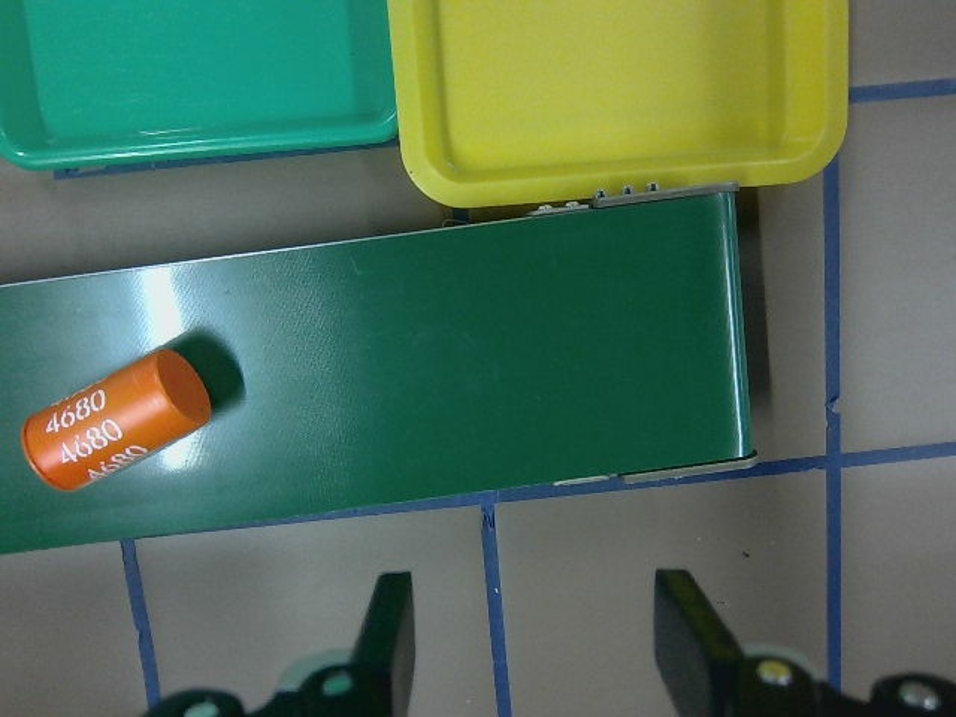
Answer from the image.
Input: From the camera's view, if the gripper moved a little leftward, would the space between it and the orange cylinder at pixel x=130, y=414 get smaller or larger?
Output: smaller
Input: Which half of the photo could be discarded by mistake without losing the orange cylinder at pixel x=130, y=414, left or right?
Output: right
